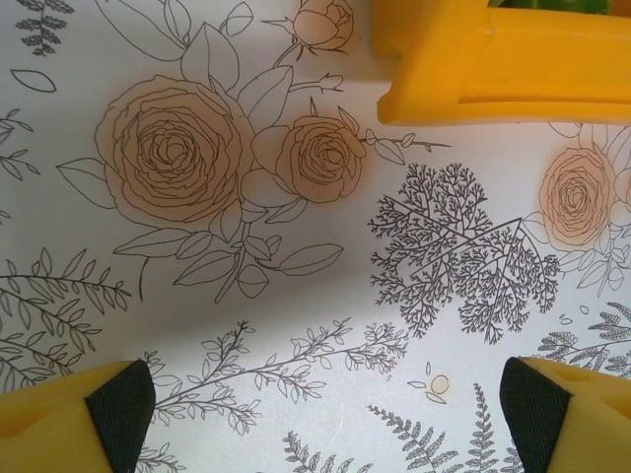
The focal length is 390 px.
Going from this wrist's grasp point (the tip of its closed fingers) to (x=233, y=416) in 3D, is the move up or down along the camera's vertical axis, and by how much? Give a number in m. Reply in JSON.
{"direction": "down", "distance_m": 0.020}

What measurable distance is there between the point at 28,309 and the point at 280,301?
0.065 metres

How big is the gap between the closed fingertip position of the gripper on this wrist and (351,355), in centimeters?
3.4

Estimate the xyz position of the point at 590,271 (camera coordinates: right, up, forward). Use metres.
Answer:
(0.111, -0.014, 0.156)

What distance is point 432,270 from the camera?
132mm

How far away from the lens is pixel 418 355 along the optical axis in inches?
5.27

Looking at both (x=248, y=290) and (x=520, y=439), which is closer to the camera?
(x=520, y=439)

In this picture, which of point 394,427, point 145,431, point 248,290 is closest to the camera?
point 145,431

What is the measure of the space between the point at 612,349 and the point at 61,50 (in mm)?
224

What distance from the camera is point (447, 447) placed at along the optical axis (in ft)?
0.465

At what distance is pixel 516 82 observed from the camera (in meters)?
0.092

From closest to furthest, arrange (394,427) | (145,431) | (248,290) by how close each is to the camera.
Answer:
(145,431) → (248,290) → (394,427)

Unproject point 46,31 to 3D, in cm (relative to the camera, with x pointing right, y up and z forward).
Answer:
(-6.6, 5.0, 9.2)

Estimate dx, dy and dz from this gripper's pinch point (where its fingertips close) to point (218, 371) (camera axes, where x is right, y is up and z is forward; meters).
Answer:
(-0.031, -0.005, 0.019)

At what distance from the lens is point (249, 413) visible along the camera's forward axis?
117 mm

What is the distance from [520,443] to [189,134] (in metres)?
0.112

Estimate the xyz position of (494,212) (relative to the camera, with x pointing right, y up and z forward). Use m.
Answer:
(0.063, 0.009, 0.138)

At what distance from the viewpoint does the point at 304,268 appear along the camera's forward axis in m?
0.118

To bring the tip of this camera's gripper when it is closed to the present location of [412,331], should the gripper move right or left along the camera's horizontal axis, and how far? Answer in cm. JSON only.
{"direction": "right", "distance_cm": 3.1}

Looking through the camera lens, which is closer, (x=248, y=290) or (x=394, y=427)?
(x=248, y=290)

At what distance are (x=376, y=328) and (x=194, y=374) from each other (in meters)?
0.058

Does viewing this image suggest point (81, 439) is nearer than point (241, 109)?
Yes

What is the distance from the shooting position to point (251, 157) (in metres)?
0.110

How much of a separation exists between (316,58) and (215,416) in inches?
4.35

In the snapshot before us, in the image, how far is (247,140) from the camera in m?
0.109

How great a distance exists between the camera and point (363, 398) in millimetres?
129

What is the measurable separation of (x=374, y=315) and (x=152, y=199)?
7.7 centimetres
